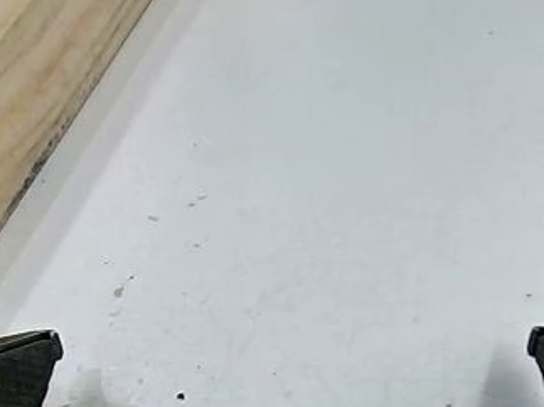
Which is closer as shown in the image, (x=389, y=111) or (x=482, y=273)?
(x=482, y=273)

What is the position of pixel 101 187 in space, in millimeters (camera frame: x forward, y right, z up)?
(147, -46, 4)

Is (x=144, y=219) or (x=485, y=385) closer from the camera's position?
(x=485, y=385)

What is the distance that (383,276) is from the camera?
12.1cm

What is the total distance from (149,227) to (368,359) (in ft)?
0.219

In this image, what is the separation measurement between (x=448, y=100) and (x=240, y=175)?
0.063 m

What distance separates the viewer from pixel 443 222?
12.8 cm

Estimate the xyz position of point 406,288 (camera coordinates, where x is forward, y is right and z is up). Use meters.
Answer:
(0.119, 0.032, -0.020)

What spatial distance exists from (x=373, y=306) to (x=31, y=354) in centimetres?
7.2

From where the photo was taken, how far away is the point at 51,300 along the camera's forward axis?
128 mm

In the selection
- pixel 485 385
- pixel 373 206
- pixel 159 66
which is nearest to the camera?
pixel 485 385

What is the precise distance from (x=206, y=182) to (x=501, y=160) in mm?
79

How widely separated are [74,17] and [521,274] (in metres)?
0.142

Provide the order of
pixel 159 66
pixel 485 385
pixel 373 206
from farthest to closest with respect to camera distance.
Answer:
1. pixel 159 66
2. pixel 373 206
3. pixel 485 385

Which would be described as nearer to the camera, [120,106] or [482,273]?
[482,273]

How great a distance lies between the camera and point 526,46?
16.2 cm

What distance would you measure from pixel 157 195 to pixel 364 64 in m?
0.074

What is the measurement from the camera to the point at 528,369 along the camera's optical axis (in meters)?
0.104

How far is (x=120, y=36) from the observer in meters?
0.183

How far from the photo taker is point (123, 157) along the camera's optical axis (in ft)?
0.500

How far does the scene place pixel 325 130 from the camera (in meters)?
0.151

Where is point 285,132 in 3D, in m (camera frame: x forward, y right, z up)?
(0.152, 0.004, 0.020)

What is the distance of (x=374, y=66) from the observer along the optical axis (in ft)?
0.539
